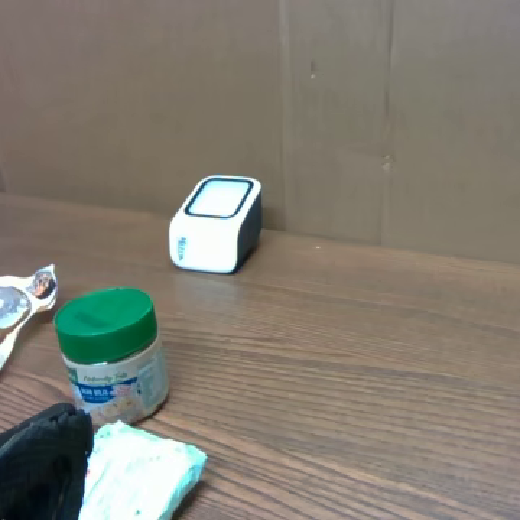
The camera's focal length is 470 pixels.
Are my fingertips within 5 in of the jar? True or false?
false
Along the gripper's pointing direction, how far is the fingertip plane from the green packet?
~4.9 in
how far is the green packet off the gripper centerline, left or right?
left 4.3 in
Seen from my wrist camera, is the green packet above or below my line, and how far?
down 6.0 in
